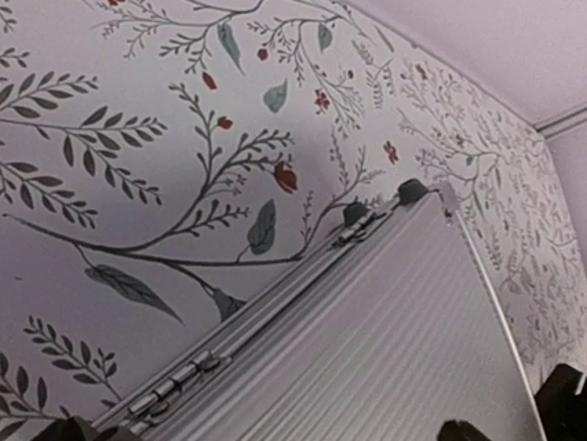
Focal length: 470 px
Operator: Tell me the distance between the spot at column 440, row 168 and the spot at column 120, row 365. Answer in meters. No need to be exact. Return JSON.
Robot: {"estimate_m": 0.31}
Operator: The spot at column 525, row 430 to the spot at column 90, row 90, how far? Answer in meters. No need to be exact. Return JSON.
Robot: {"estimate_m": 0.29}
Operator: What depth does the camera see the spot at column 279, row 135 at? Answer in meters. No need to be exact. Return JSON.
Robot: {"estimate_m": 0.25}
